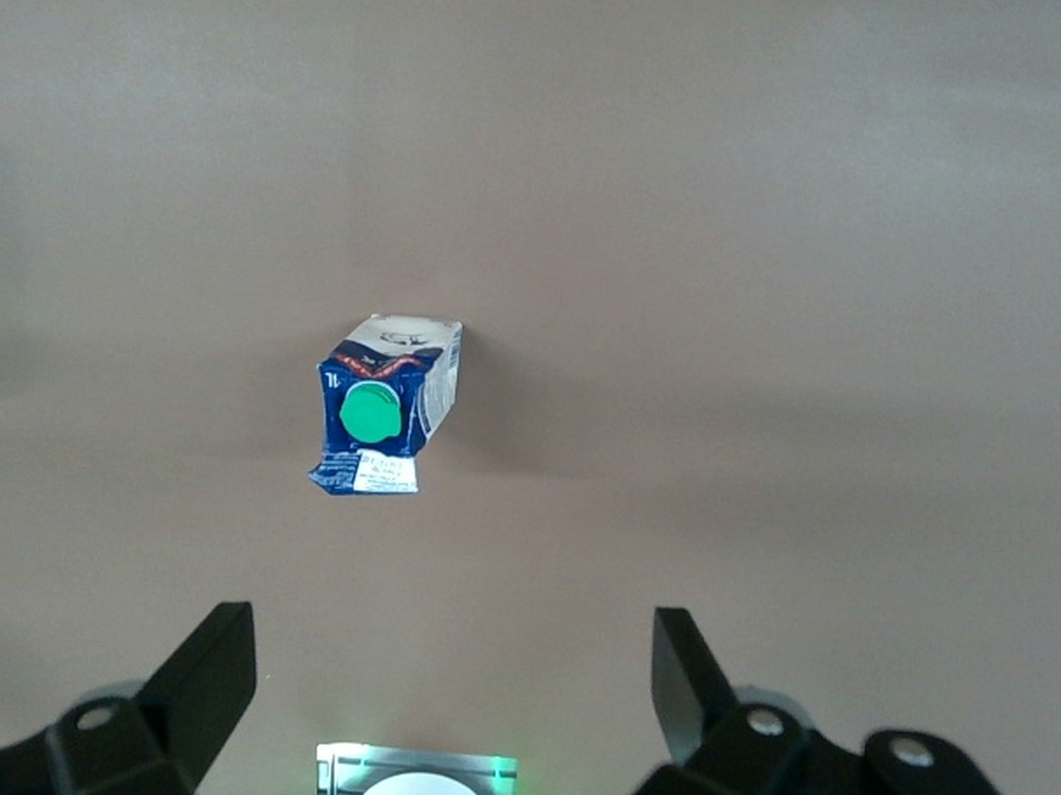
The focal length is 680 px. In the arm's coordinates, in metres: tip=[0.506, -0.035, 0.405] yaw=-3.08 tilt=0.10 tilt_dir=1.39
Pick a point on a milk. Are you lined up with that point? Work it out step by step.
Milk: at (380, 415)
Spot straight below the gripper: (498, 346)
Error right in the picture ≈ -0.059 m
Error up in the picture ≈ -0.004 m
Picture right, in the arm's axes = (cos(yaw), sin(yaw)) = (cos(-3.08), sin(-3.08)) = (-0.998, -0.062)
Picture up, in the arm's axes = (-sin(yaw), cos(yaw)) = (0.062, -0.998)
Move = error right × picture right + error up × picture up = -0.059 × (-0.998, -0.062) + (-0.004) × (0.062, -0.998) = (0.059, 0.008) m
New position = tip + move = (0.506, -0.035) + (0.059, 0.008) = (0.565, -0.027) m
Length of the move = √(0.059² + 0.008²) = 0.060 m
Lined up (within 0.02 m)? 0.060 ≥ 0.02, so no
